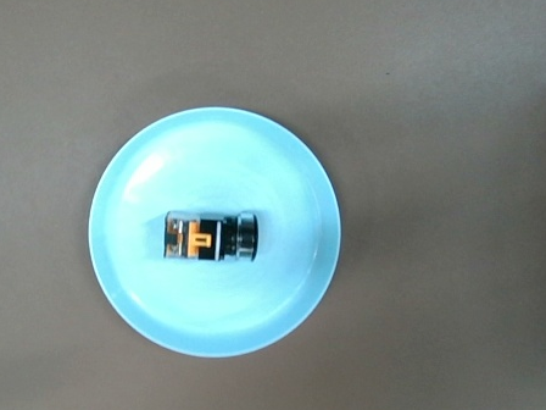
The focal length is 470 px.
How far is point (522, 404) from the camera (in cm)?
40.3
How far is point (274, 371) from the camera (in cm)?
39.6
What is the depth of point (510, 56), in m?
0.334
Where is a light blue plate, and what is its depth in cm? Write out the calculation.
Position in the image: (211, 159)
Edge pixels: (89, 232), (340, 232)
Size in the image = 340 - 89 = 251 px
Real size ≈ 18.5 cm
Depth = focal length * real size / size in the image = 470 * 18.5 / 251 = 34.6 cm
